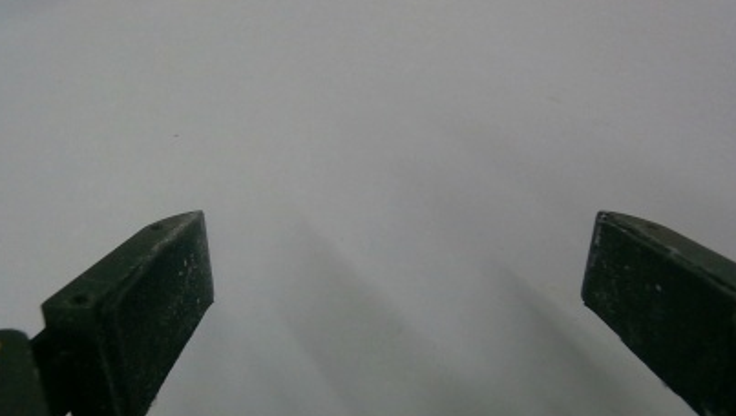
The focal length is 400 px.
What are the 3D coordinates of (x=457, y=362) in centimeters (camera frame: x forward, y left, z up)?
(10.5, -2.4, -4.1)

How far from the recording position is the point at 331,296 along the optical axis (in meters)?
0.118

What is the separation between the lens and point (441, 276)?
11.8 cm

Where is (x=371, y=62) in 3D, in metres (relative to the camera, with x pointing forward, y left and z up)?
(0.171, -0.002, 0.063)

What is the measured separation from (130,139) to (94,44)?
0.272 ft

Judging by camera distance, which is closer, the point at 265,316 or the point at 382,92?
the point at 265,316

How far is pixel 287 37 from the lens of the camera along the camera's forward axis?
0.187 metres

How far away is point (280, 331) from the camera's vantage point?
114 millimetres

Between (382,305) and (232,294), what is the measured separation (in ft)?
0.152

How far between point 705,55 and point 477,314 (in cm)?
13.9

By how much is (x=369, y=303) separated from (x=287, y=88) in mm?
101

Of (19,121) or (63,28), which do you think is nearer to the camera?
(19,121)

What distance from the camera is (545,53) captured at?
0.162m

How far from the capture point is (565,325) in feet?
0.351

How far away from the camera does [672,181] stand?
0.125 m

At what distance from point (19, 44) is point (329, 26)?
0.562ft

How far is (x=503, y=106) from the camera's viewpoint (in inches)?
5.90

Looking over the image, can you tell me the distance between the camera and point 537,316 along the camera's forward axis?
10.9 cm

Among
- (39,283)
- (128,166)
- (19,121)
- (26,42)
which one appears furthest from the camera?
(26,42)

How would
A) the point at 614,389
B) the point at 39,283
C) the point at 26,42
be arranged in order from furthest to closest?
the point at 26,42 > the point at 39,283 > the point at 614,389

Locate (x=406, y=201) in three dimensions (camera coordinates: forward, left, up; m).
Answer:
(0.132, -0.013, 0.002)

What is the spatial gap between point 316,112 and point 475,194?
0.234ft

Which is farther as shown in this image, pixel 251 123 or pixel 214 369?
pixel 251 123
